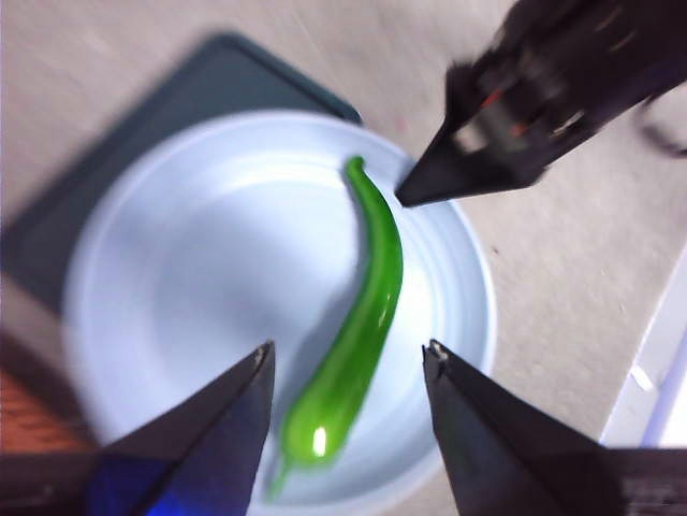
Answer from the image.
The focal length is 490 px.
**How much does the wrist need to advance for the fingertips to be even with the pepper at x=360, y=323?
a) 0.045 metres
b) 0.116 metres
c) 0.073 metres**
b

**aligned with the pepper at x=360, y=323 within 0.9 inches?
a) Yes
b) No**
b

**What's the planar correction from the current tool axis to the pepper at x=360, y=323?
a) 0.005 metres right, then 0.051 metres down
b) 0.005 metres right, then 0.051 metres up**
a

